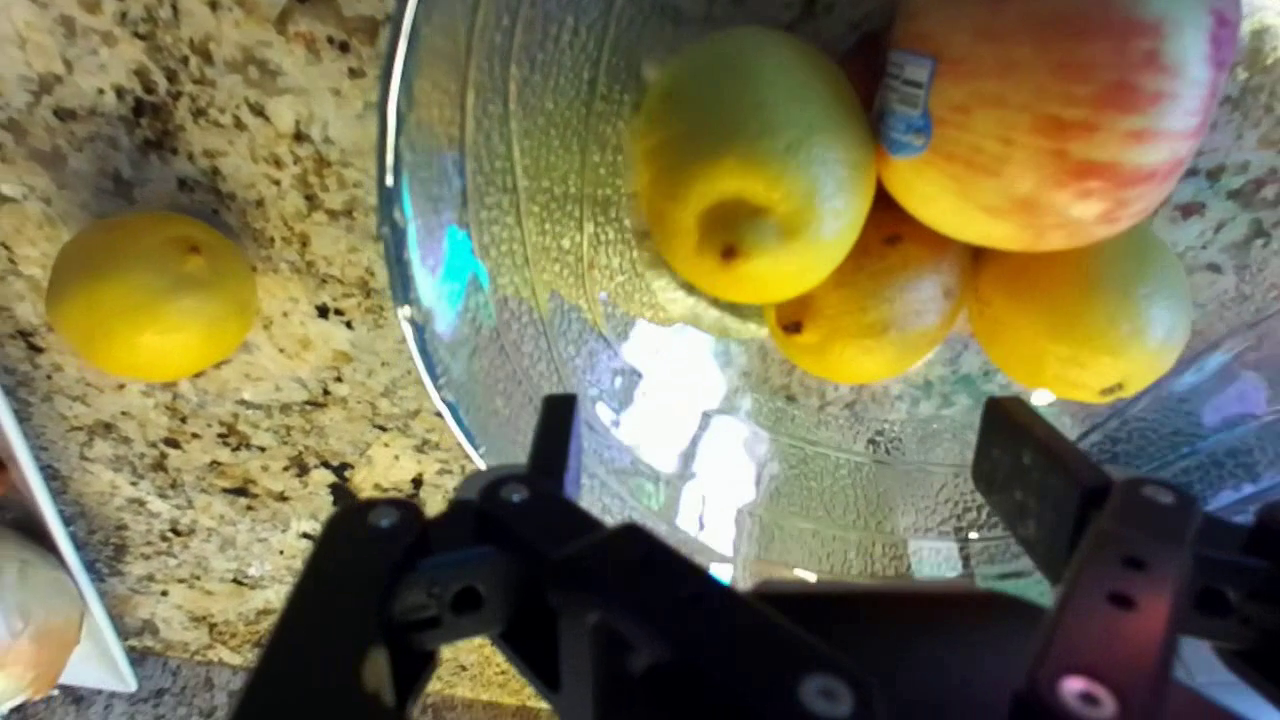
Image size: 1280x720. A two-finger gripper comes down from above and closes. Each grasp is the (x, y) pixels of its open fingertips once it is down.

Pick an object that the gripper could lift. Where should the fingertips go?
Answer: [[48, 199], [271, 353]]

